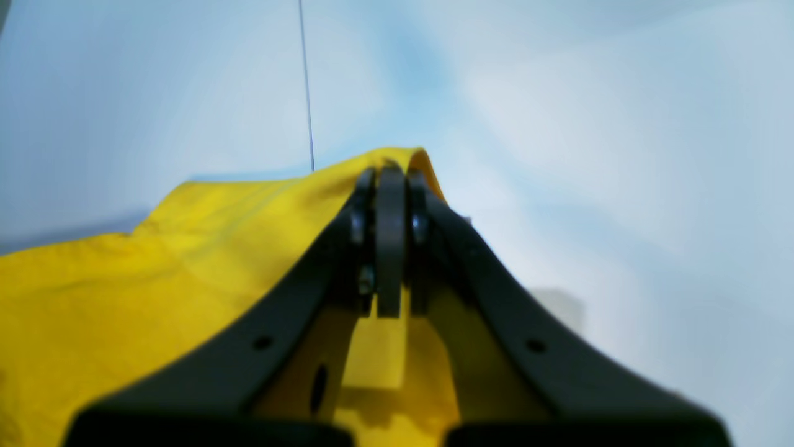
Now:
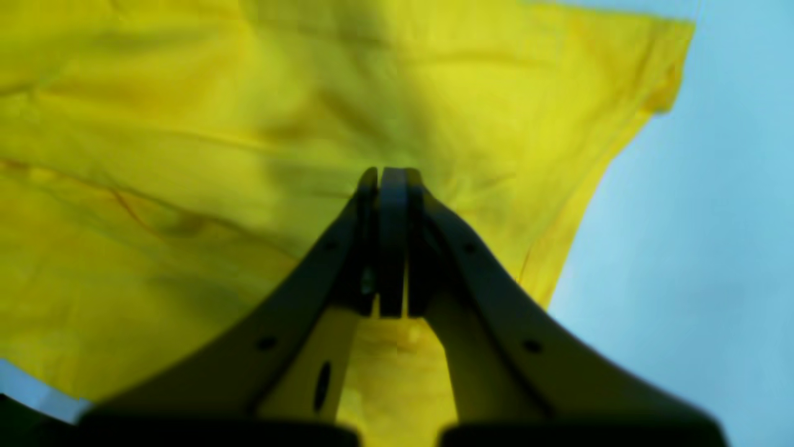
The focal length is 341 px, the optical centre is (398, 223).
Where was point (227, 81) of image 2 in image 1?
out of view
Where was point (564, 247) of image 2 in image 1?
out of view
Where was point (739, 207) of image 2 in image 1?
out of view
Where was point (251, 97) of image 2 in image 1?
out of view
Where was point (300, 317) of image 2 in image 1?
on the gripper
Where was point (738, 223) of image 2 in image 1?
out of view
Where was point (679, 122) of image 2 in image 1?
out of view
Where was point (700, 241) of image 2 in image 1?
out of view
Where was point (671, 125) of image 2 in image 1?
out of view
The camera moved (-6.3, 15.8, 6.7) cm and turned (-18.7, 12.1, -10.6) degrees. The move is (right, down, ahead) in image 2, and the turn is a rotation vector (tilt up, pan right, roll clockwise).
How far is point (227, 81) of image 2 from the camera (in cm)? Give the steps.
In image 1: out of view, so can't triangulate
Depth by eye ≈ 14.6 cm
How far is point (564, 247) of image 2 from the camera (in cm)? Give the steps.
In image 1: out of view, so can't triangulate
Depth by eye ≈ 16.1 cm
